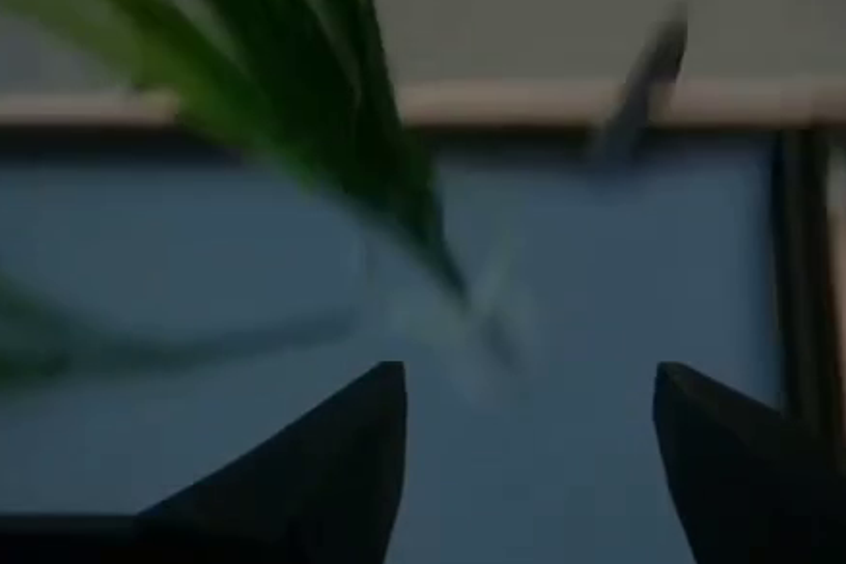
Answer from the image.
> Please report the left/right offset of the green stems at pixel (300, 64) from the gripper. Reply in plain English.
0.05 m to the left, roughly.
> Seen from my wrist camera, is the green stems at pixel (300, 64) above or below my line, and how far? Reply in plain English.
About 0.05 m up.
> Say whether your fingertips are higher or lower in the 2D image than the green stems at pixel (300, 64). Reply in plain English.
The fingertips are lower in the 2D image.
